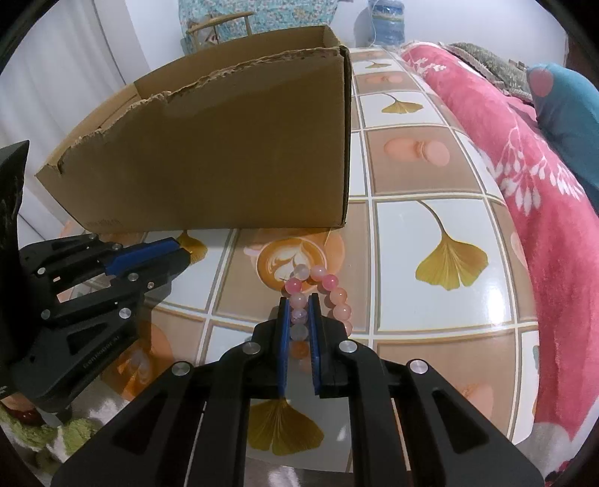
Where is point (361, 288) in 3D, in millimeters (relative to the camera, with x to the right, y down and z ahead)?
(37, 23, 129)

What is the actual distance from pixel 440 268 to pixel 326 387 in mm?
100

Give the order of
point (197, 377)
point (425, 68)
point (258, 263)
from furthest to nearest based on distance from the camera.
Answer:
point (425, 68), point (258, 263), point (197, 377)

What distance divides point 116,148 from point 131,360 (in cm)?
14.1

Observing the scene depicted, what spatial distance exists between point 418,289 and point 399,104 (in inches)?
8.82

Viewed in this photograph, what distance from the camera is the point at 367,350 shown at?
76 mm

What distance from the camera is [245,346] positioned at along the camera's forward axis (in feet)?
0.259

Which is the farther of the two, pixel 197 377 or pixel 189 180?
pixel 189 180

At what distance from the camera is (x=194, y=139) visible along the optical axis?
9.7cm

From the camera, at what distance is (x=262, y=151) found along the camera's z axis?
0.104 meters

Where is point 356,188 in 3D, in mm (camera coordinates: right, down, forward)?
(46, -46, 169)

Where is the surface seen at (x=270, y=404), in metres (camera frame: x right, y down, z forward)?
(-0.014, 0.082, 0.101)

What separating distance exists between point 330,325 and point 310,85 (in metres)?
0.099

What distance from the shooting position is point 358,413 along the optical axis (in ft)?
0.162

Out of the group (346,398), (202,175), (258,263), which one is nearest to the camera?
(346,398)

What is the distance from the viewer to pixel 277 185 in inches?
4.93

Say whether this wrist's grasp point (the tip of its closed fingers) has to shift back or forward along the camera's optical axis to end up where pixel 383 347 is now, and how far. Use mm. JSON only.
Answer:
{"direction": "back", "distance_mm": 21}

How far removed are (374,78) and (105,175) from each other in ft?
1.218

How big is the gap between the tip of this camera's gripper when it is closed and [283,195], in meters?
0.068

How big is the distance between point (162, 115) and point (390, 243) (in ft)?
0.487

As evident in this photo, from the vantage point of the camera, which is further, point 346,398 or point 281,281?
point 281,281

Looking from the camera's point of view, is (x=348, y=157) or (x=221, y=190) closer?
(x=348, y=157)

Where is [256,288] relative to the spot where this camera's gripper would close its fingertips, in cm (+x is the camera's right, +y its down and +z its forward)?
(-2.6, -1.2, 0.9)

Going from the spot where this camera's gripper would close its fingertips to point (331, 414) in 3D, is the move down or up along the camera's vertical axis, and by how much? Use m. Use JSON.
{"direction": "down", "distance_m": 0.048}

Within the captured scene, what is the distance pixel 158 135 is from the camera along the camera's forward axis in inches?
3.67

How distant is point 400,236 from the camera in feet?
0.457

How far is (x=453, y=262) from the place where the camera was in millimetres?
118
